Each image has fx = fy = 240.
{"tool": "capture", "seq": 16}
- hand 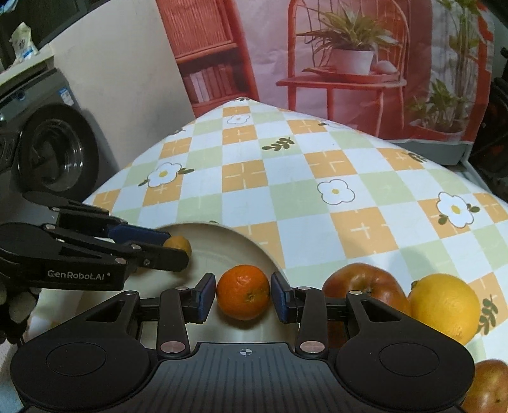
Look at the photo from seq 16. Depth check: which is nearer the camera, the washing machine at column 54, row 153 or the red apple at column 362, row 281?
The red apple.

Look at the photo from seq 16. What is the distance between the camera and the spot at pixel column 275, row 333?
5.8 inches.

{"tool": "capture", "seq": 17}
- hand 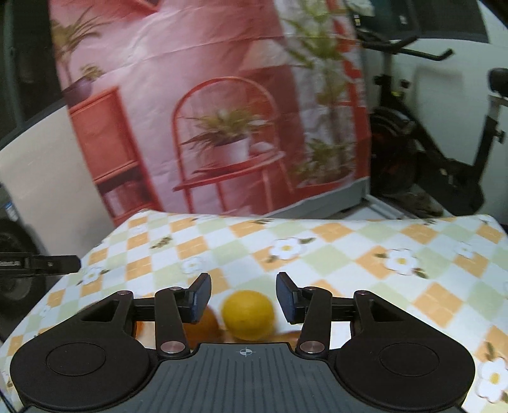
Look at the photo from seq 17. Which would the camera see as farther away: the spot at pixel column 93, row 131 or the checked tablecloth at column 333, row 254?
The spot at pixel column 93, row 131.

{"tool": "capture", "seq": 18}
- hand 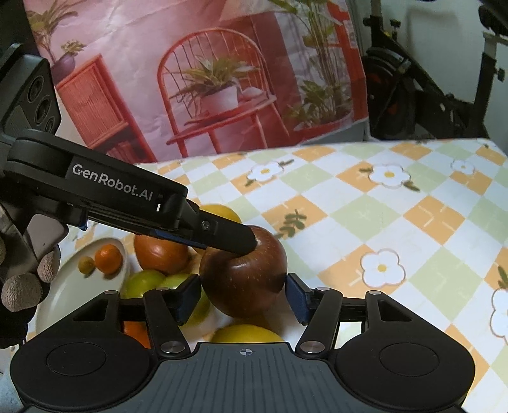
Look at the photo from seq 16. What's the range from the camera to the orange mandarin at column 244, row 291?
5.5 inches.

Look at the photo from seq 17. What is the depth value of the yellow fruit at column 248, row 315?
8.6 inches.

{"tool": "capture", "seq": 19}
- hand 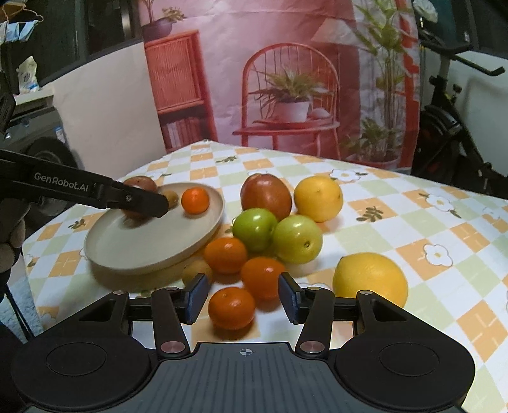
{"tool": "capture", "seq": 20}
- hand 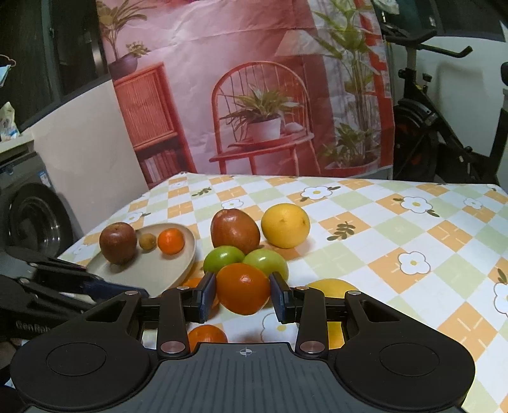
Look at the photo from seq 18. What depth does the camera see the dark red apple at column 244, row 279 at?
5.2 inches.

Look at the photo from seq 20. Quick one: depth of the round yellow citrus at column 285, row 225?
10.4 inches.

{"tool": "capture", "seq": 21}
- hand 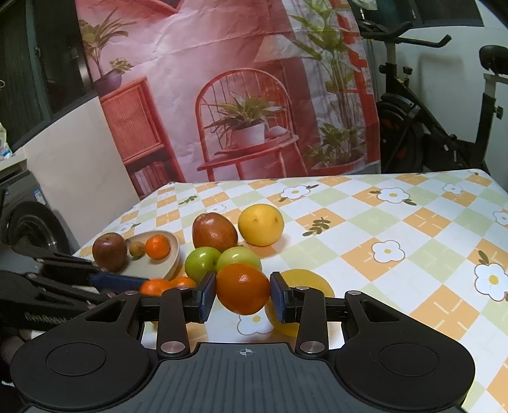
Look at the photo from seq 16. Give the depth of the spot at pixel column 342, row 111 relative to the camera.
26.7 inches.

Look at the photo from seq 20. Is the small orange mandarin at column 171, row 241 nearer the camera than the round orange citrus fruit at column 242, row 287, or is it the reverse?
The round orange citrus fruit.

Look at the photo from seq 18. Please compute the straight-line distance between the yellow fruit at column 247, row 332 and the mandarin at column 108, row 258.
9.0 inches.

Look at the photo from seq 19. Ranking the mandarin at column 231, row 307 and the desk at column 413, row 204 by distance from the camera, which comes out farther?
The desk.

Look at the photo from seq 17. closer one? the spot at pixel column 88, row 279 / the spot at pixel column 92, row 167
The spot at pixel column 88, row 279.

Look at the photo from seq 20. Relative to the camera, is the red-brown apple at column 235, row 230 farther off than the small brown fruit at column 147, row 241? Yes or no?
No.

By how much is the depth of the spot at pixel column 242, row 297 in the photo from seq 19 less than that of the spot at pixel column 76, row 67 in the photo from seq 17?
14.2 inches.

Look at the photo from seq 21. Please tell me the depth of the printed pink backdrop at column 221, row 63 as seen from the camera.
30.8 inches.

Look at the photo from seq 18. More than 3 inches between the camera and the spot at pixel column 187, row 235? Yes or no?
Yes.

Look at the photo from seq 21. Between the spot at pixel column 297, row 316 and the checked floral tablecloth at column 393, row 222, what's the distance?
9.9 inches.

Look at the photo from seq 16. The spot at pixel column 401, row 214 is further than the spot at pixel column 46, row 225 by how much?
3.6 inches.

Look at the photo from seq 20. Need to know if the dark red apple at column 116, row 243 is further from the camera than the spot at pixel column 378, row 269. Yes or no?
Yes.

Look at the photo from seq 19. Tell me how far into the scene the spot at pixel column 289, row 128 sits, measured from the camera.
35.7 inches.

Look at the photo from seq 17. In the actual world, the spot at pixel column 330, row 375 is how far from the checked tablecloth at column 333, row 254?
12.3 inches.

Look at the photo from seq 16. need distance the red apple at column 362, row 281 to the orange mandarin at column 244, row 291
2.8 inches.

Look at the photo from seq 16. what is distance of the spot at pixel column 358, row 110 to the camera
26.3 inches.

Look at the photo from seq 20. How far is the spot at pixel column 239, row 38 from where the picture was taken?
27.9 inches.

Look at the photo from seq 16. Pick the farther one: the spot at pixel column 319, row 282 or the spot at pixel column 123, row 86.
The spot at pixel column 123, row 86.

